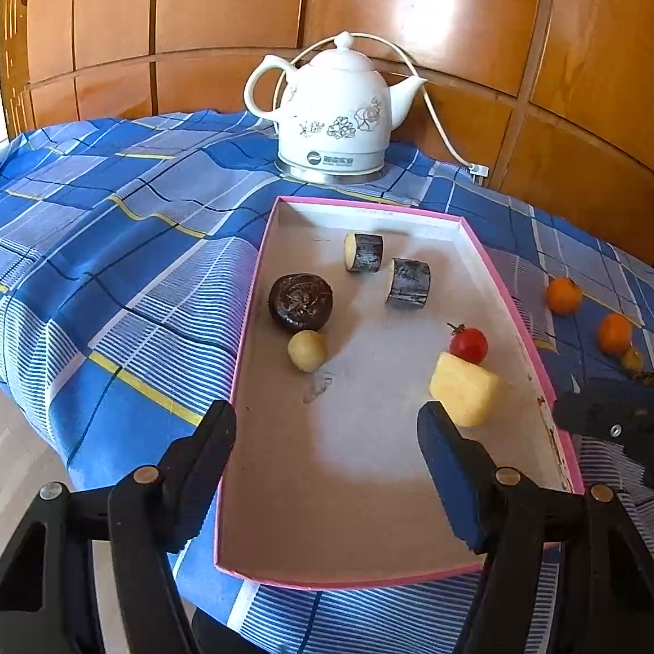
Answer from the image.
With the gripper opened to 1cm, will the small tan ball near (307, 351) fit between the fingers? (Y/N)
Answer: N
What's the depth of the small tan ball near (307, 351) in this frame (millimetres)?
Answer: 199mm
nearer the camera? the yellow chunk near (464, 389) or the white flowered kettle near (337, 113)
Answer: the yellow chunk
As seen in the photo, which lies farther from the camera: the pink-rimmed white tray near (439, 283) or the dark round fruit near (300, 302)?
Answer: the pink-rimmed white tray
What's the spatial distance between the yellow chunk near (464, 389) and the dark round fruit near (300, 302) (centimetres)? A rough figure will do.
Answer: 11cm
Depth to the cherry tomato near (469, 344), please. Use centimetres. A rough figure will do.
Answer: 21cm
